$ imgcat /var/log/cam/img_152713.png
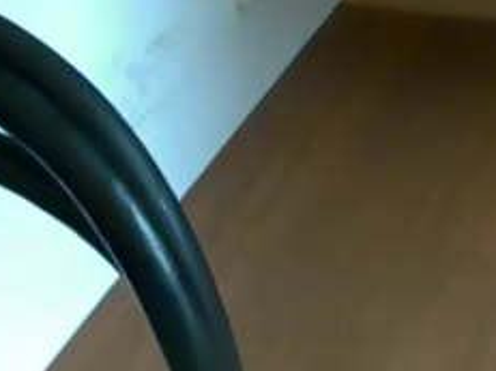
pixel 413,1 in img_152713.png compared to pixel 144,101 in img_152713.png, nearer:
Pixel 144,101 in img_152713.png.
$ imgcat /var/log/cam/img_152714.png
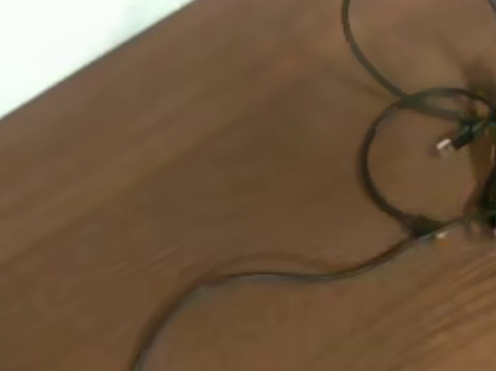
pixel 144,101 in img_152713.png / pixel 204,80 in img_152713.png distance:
4.3 inches.
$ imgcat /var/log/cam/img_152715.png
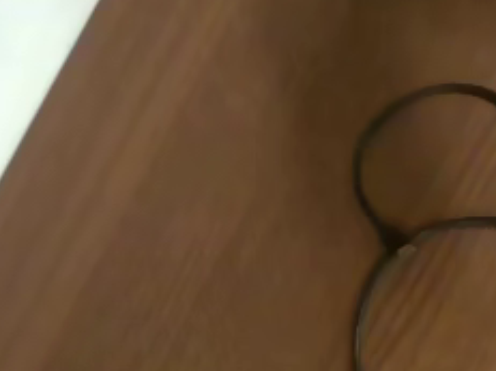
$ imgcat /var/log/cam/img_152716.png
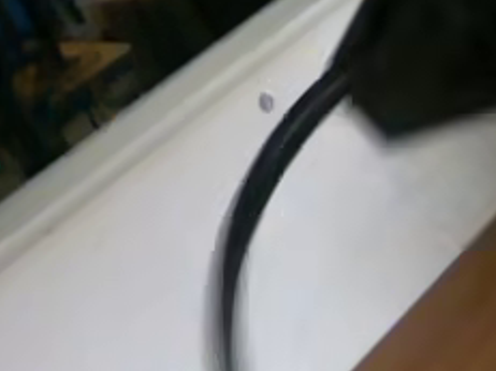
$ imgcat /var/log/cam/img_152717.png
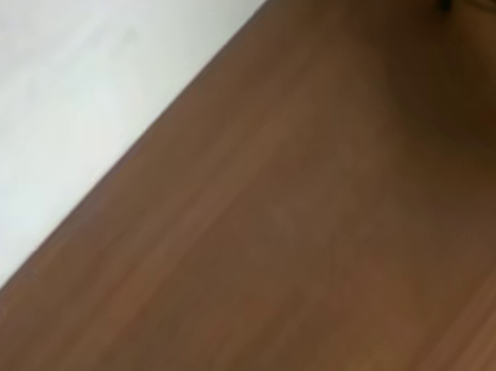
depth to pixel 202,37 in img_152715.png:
25.8 inches.
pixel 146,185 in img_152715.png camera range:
24.7 inches.
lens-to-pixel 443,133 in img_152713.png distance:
33.0 inches.
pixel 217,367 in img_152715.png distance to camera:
21.7 inches.
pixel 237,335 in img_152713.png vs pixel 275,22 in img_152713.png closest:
Pixel 237,335 in img_152713.png.
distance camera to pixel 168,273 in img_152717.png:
24.9 inches.
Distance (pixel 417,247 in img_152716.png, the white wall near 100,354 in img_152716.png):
16.4 inches.
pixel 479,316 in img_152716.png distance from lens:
31.1 inches.
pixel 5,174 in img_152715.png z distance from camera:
27.4 inches.
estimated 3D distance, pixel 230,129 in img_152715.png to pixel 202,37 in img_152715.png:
4.0 inches.
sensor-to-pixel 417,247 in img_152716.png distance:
33.2 inches.
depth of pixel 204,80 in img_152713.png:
33.5 inches.
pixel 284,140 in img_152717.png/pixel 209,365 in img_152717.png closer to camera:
Pixel 209,365 in img_152717.png.
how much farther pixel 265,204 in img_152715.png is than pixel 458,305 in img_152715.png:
3.2 inches.
